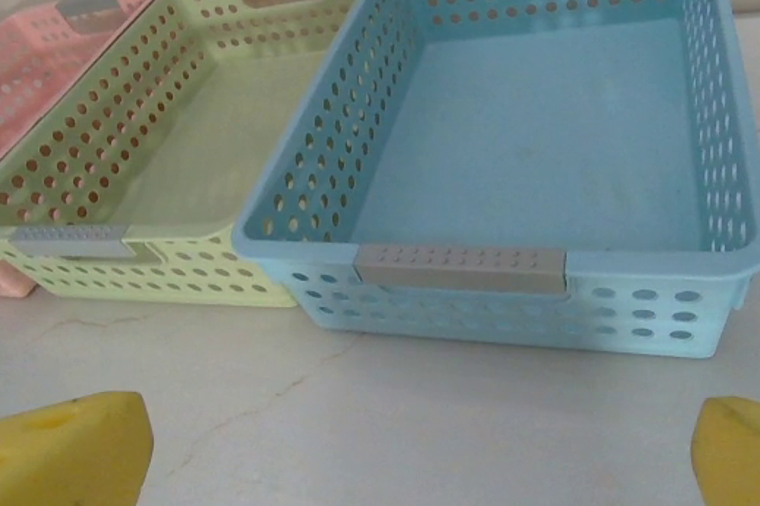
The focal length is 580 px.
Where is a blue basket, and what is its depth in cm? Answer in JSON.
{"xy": [519, 161], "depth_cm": 35.0}
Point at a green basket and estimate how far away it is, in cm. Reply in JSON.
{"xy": [114, 202], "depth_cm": 43.5}
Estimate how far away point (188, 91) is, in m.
0.512
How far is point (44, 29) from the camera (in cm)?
57.4
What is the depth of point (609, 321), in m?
0.229
